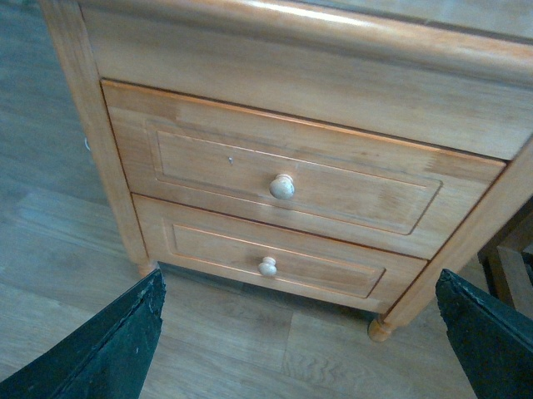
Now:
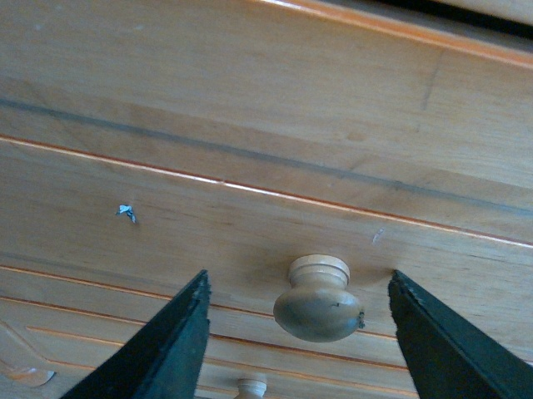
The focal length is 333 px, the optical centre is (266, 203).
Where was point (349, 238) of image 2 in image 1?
[289, 167]
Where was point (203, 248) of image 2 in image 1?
[250, 173]
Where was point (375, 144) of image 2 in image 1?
[288, 140]
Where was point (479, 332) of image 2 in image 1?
on the gripper
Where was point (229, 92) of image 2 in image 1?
[256, 130]
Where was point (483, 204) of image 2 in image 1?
[318, 155]
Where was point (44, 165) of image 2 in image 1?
[211, 147]
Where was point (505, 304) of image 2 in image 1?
[344, 193]
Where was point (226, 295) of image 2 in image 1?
[256, 194]
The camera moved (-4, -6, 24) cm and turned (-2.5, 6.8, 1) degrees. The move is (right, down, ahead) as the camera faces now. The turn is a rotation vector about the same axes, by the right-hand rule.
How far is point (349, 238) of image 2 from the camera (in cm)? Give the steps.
In image 1: (289, 167)
Lens distortion: small
With the camera's turn undone = (289, 167) rotated by (2.5, -6.8, -1) degrees = (249, 152)
Shift in x = 249 − 349 = -100 px
Pixels from centre = 249 − 266 = -17 px
Depth = (focal length × move right − pixels from centre × move ahead) / shift = (333 × (-4) − (-17) × 24) / (-100) = (-1332 − (-408)) / (-100) = -924 / (-100) = 9.2 cm
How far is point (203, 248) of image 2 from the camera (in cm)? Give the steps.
In image 1: (250, 173)
Lens distortion: small
With the camera's turn undone = (250, 173) rotated by (2.5, -6.8, -1) degrees = (209, 158)
Shift in y = 158 − 248 = -90 px
Pixels from centre = 158 − 203 = -45 px
Depth = (focal length × move down − pixels from centre × move ahead) / shift = (333 × (-6) − (-45) × 24) / (-90) = (-1998 − (-1080)) / (-90) = -918 / (-90) = 10.2 cm
